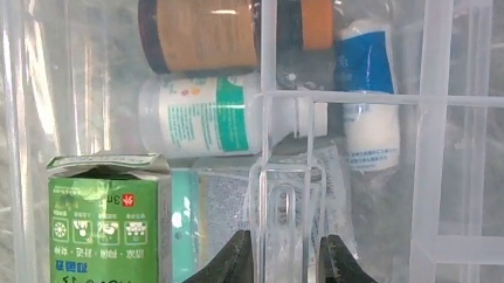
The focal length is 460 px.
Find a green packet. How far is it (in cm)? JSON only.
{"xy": [109, 200], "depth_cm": 13.2}
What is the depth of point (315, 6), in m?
0.244
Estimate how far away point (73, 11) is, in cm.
26.9
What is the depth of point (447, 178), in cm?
30.1
